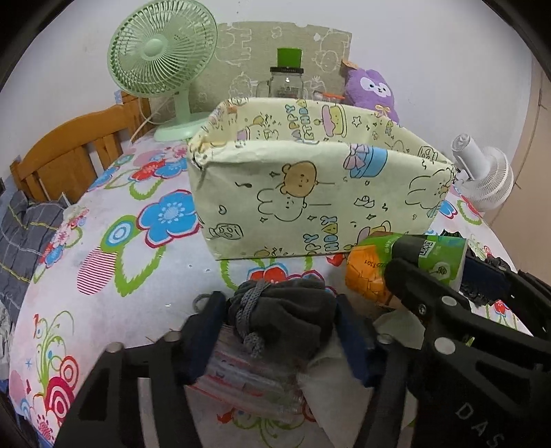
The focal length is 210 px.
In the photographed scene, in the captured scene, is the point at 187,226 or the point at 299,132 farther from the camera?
the point at 299,132

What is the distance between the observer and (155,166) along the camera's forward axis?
0.291 metres

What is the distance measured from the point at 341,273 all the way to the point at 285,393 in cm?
10.3

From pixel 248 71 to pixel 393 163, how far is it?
528mm

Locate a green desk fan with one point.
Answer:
(161, 51)

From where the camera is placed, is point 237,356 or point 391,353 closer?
point 391,353

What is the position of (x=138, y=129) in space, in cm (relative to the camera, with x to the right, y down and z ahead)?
(-31.6, -25.3, 35.5)

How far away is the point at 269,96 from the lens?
0.373m

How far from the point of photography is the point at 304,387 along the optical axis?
0.095 m

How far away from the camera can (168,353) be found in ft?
0.204

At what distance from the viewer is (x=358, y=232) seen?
6.03 inches

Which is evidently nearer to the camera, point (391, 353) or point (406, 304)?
point (391, 353)

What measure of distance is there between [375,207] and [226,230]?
0.340 ft

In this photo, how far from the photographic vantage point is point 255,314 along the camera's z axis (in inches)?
3.86

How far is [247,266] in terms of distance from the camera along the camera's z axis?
168mm

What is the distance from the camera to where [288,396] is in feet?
0.319

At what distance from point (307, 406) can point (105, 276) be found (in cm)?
20.1

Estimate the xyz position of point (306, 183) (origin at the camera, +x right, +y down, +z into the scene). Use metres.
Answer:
(0.016, -0.032, 0.115)
